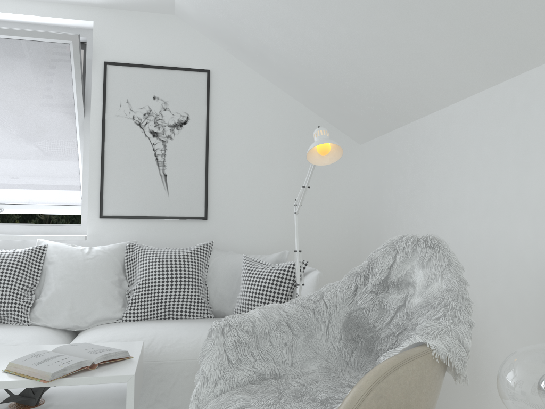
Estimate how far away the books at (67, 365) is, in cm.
161.1
